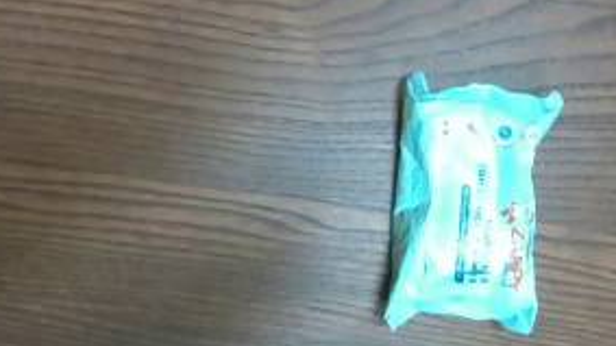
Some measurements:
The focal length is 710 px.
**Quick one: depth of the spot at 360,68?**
Somewhere near 14.7 in.

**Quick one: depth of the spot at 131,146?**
Somewhere near 14.3 in.

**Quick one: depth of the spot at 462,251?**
Somewhere near 13.8 in.

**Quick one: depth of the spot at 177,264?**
Somewhere near 14.3 in.

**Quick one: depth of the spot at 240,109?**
Somewhere near 14.5 in.

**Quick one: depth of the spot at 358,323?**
Somewhere near 14.6 in.

